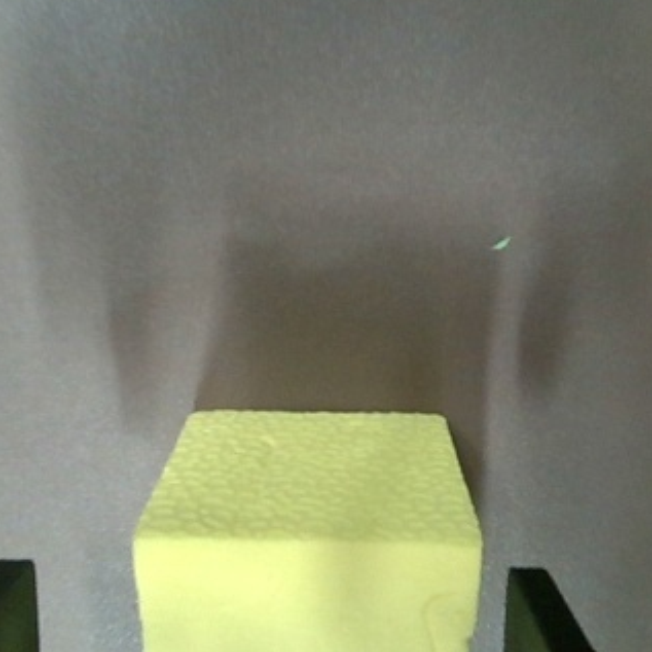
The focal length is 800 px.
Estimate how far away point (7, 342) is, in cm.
18.4
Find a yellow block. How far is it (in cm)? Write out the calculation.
Location: (309, 544)
Opposite edges: (140, 601), (476, 601)
Size in pixels = 476 - 140 = 336 px
Physical size ≈ 5.7 cm
Distance from the camera = focal length · physical size / size in pixels = 800 · 5.7 / 336 = 13.6 cm
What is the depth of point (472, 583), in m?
0.134
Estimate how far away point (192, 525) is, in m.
0.136
